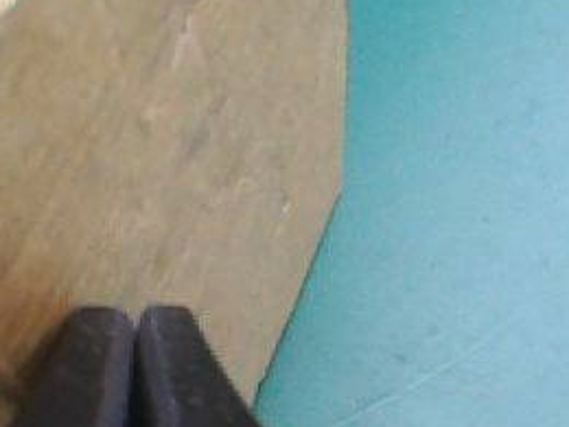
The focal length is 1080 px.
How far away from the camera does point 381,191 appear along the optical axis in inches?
10.83

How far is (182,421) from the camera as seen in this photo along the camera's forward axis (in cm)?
9.4

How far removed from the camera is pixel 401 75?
28.6 centimetres

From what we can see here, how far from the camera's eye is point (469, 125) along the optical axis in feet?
0.919

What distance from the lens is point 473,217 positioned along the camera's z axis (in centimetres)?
27.2

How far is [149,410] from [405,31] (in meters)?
0.208

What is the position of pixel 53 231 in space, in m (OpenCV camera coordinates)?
(-0.023, 0.002, 0.108)

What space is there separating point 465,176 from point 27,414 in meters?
0.196

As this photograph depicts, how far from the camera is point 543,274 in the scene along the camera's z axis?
0.875ft

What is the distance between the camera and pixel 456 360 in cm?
26.1

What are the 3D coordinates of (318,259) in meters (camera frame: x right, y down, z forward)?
(0.008, 0.011, 0.270)

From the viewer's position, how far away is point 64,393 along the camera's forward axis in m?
0.097

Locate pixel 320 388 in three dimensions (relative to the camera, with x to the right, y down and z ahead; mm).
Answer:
(8, 40, 259)

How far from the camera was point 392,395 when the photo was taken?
10.17 inches
